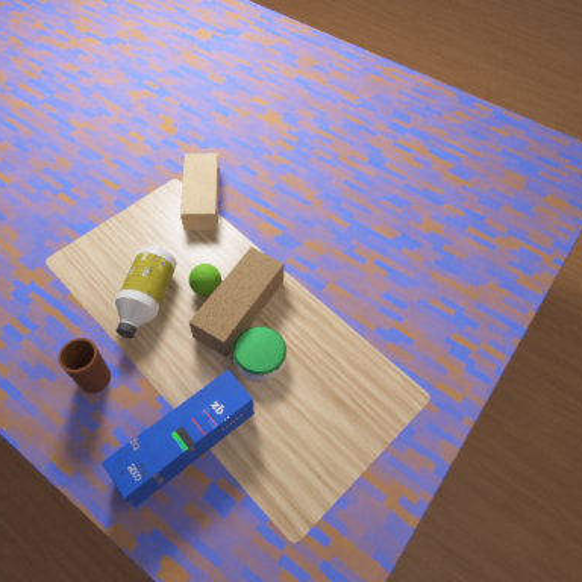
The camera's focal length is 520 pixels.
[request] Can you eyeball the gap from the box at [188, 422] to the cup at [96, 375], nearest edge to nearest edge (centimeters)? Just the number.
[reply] 12.2
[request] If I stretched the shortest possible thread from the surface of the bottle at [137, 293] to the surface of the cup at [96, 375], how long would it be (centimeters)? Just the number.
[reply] 4.6
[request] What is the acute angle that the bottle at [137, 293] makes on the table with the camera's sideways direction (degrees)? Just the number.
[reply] 78
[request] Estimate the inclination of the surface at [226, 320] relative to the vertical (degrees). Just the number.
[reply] 89
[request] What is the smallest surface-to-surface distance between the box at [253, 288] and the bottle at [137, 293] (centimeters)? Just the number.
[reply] 6.5
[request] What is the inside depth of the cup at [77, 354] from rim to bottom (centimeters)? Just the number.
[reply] 8.2
